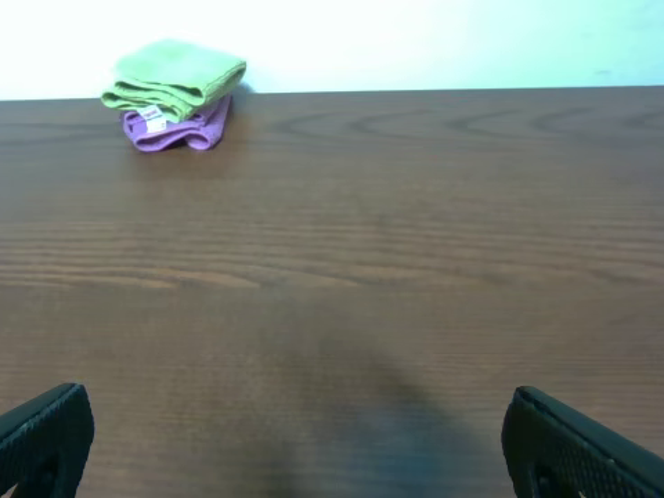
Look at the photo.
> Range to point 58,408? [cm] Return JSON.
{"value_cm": 7.9}
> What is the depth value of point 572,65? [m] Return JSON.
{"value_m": 0.600}
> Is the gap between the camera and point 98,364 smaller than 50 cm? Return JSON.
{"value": true}
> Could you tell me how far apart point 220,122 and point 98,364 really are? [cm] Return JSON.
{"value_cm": 30.2}
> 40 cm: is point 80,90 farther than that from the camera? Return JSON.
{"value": true}
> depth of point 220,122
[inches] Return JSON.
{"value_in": 19.0}
